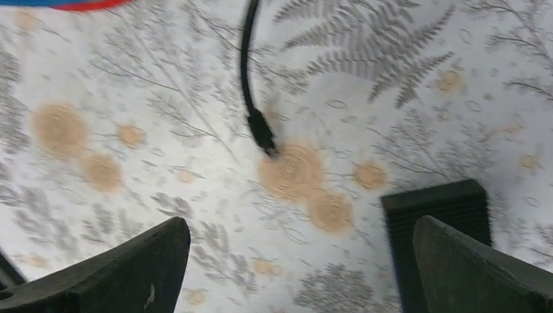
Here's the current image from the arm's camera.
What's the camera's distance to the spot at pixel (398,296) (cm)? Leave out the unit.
28.9

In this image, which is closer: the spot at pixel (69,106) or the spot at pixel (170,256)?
spot at pixel (170,256)

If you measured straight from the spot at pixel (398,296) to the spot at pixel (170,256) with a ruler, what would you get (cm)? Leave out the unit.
21.7

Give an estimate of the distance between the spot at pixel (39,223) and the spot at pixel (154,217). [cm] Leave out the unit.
9.5

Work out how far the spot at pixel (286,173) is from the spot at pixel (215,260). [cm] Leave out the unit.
8.9

